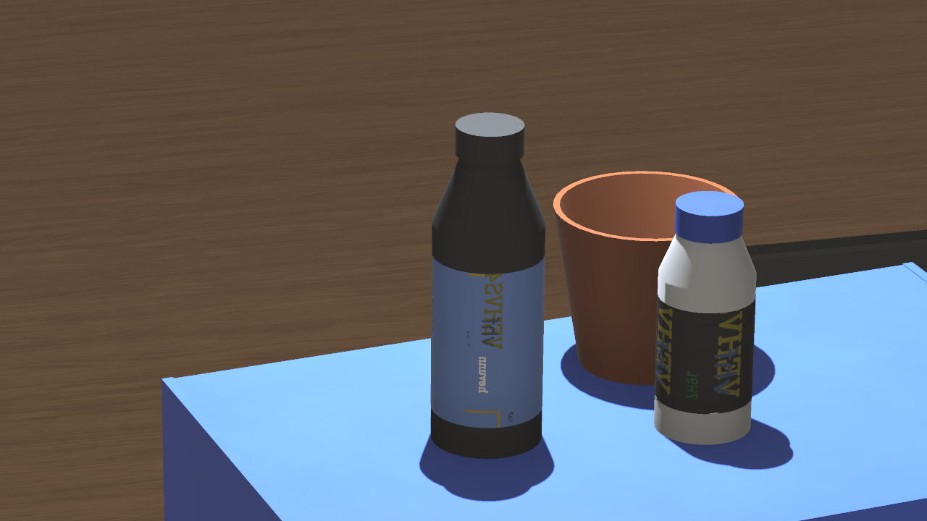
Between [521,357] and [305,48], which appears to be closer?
[521,357]

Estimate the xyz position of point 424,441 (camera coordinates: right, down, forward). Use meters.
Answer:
(-0.017, 0.081, 1.855)

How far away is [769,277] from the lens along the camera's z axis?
4097 mm

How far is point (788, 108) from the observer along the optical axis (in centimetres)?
604.7

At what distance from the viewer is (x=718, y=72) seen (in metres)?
6.19

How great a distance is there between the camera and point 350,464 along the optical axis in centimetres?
183.2

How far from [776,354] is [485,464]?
184 millimetres

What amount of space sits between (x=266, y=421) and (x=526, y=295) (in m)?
0.14

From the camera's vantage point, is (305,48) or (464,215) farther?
(305,48)

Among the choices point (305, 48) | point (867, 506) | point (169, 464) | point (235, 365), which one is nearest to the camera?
point (867, 506)

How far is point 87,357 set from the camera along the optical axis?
17.046ft

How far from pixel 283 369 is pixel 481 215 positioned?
171 millimetres

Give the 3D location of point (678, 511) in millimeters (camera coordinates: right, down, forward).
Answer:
(92, 108, 1792)

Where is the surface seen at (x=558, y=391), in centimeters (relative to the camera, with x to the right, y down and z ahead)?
(4.3, 6.0, 190.7)

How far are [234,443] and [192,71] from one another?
4.34 m

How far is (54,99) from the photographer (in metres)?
6.05

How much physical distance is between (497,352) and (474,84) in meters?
4.32

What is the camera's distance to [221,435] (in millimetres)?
1857

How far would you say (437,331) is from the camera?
72.05 inches

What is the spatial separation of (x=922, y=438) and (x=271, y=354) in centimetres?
337.6

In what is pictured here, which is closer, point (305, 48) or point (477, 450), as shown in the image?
point (477, 450)

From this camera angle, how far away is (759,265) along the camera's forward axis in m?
4.09

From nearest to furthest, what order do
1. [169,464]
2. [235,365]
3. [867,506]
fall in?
[867,506] < [169,464] < [235,365]
